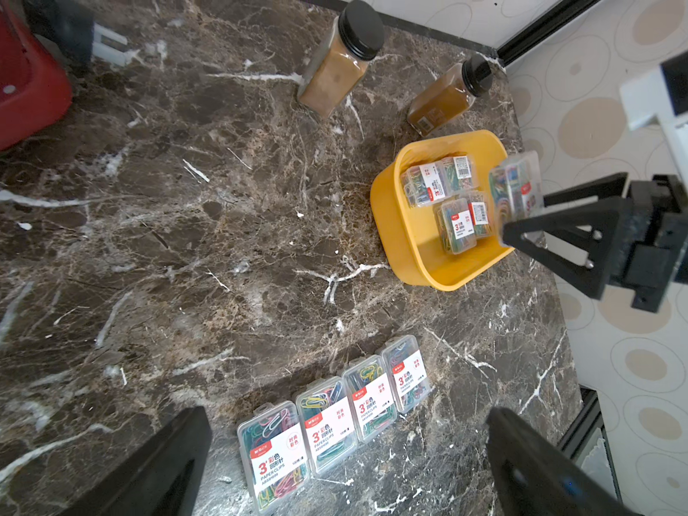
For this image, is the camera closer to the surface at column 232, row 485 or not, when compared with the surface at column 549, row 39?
yes
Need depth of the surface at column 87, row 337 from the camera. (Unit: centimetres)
21.2 centimetres
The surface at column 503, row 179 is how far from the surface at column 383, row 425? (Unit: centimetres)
25.5 centimetres
